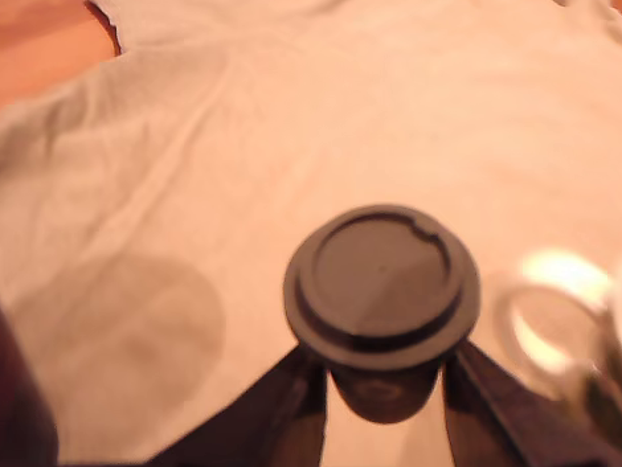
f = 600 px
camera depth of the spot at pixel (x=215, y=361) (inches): 8.8
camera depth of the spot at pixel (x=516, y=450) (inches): 3.0
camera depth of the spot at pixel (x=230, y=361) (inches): 8.8
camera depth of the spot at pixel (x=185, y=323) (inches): 9.2
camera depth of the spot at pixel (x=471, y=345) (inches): 4.5
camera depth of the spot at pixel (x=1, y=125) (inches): 11.4
